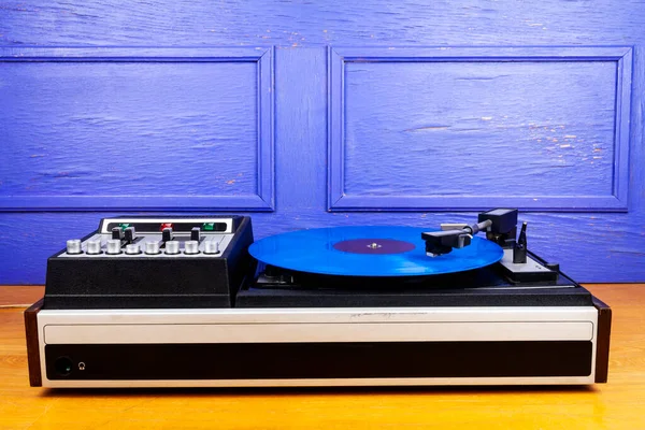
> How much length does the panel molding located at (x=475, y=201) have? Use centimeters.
45.5 cm
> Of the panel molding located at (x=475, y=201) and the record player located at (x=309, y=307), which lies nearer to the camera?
the record player
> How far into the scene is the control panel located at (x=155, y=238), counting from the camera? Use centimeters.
111.7 cm
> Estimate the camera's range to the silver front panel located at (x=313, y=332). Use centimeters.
97.2 cm
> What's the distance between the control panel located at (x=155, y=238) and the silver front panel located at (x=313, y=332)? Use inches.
10.2 in
